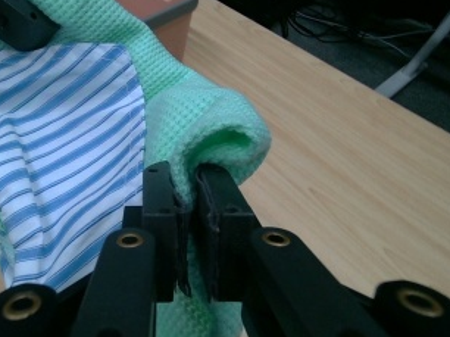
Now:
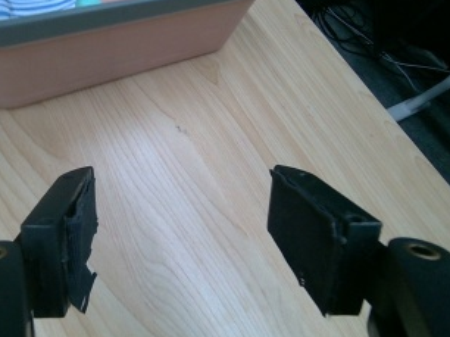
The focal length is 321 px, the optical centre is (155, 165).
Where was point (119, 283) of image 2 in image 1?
hidden
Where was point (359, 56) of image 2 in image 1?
[341, 43]
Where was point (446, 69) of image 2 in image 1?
[431, 29]
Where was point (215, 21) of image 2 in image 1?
[163, 42]
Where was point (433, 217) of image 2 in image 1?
[406, 143]
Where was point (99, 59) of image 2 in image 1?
hidden
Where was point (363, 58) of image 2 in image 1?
[345, 43]
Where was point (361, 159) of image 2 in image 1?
[325, 114]
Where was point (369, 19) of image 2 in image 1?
[339, 9]
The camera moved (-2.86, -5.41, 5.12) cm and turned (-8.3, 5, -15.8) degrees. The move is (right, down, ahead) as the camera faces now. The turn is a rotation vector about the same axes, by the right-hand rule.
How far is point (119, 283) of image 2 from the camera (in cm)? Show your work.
In image 1: hidden, so can't triangulate
Estimated depth ~ 21.4 cm
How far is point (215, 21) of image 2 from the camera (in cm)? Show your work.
In image 1: (163, 42)
Lens distortion: small
With the camera's turn undone = (163, 42) rotated by (8.3, -5, 15.8) degrees = (177, -10)
Disparity in x = 177 - 215 = -38 px
Pixels from centre = 177 - 155 = 22 px
Depth = (focal length * move right - pixels from centre * move ahead) / disparity = (321 * (-2.86) - 22 * 5.12) / (-38) = (-918.06 - 112.64) / (-38) = -1030.7 / (-38) = 27.1 cm
